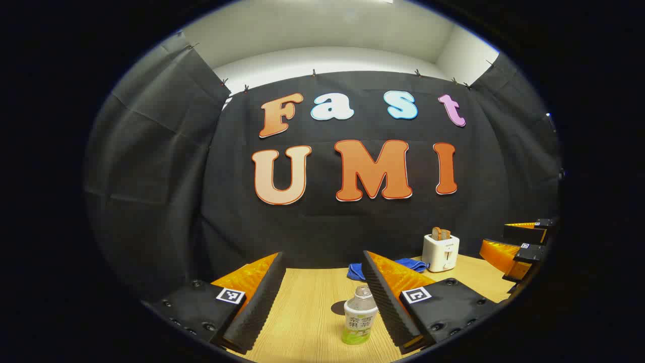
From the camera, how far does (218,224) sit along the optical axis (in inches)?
29.08

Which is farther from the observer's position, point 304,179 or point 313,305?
point 304,179

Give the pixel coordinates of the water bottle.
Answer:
(360,315)

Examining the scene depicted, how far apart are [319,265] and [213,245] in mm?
611

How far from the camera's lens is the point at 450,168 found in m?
0.663

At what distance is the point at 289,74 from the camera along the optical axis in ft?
3.308

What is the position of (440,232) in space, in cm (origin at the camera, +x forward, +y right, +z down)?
(53.9, 52.7, 24.3)

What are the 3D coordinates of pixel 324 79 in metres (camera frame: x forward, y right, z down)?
(0.876, 0.023, -0.808)

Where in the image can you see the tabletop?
[302, 322]

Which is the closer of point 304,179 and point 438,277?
point 438,277

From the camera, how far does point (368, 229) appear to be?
26.98 inches

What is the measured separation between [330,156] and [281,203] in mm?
346

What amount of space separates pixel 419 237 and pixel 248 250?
0.880m

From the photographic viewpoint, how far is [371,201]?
2.270 ft

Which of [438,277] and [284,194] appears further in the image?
[284,194]

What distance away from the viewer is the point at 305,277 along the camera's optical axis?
24.47 inches

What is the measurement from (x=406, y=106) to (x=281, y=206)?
37.28 inches

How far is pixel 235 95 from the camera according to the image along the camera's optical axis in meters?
0.969

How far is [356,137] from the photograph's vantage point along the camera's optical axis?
761 millimetres
